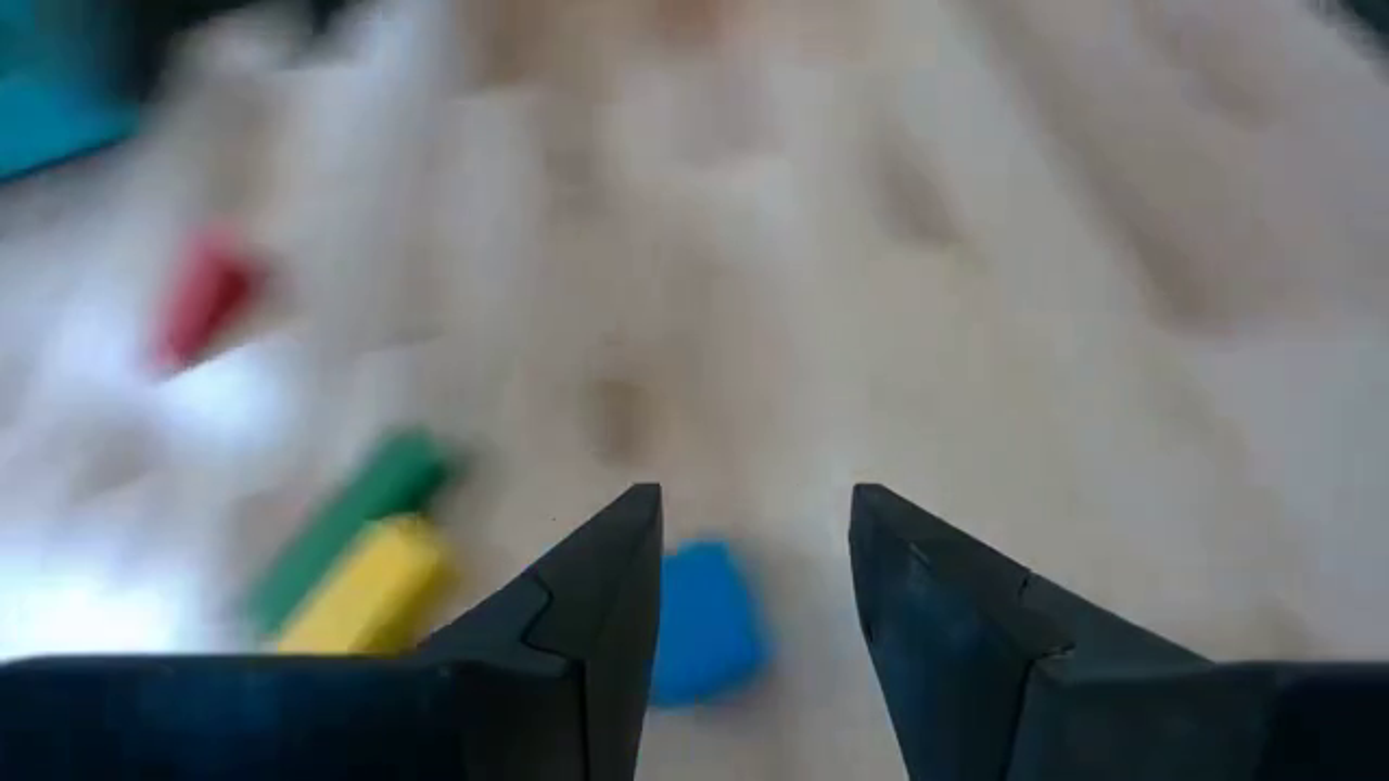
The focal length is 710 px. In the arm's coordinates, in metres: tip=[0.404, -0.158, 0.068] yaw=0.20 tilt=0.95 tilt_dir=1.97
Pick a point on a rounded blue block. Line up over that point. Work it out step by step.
Rounded blue block: pixel (710, 638)
Going straight down, the gripper lands at: (829, 639)
Gap right in the image: about -0.024 m
Gap up in the image: about -0.003 m
Image right, in the arm's axes = (cos(yaw), sin(yaw)) = (cos(0.20), sin(0.20)) = (0.980, 0.199)
Image up, in the arm's axes = (-sin(yaw), cos(yaw)) = (-0.199, 0.980)
Move = gap right * image right + gap up * image up = -0.024 * (0.980, 0.199) + (-0.003) * (-0.199, 0.980) = (-0.023, -0.008) m
Goal = tip + move = (0.404, -0.158) + (-0.023, -0.008) = (0.381, -0.166) m
Distance to move = sqrt((-0.023)^2 + (-0.008)^2) = 0.024 m
Lined up already (within 0.02 m)? 0.024 >= 0.02, so no
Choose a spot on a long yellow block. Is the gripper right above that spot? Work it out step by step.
Long yellow block: pixel (359, 617)
Going straight down, the gripper lands at: (829, 639)
Gap right in the image: about -0.126 m
Gap up in the image: about 0.010 m
Image right, in the arm's axes = (cos(yaw), sin(yaw)) = (cos(0.20), sin(0.20)) = (0.980, 0.199)
Image up, in the arm's axes = (-sin(yaw), cos(yaw)) = (-0.199, 0.980)
Move = gap right * image right + gap up * image up = -0.126 * (0.980, 0.199) + 0.010 * (-0.199, 0.980) = (-0.125, -0.015) m
Goal = tip + move = (0.404, -0.158) + (-0.125, -0.015) = (0.279, -0.173) m
Distance to move = sqrt((-0.125)^2 + (-0.015)^2) = 0.126 m
Lined up (within 0.02 m)? 0.126 >= 0.02, so no
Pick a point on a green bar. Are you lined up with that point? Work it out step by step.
Green bar: pixel (406, 469)
Going straight down, the gripper lands at: (829, 639)
Gap right in the image: about -0.122 m
Gap up in the image: about 0.055 m
Image right, in the arm's axes = (cos(yaw), sin(yaw)) = (cos(0.20), sin(0.20)) = (0.980, 0.199)
Image up, in the arm's axes = (-sin(yaw), cos(yaw)) = (-0.199, 0.980)
Move = gap right * image right + gap up * image up = -0.122 * (0.980, 0.199) + 0.055 * (-0.199, 0.980) = (-0.131, 0.030) m
Goal = tip + move = (0.404, -0.158) + (-0.131, 0.030) = (0.273, -0.128) m
Distance to move = sqrt((-0.131)^2 + 0.030^2) = 0.134 m
Lined up (within 0.02 m)? 0.134 >= 0.02, so no
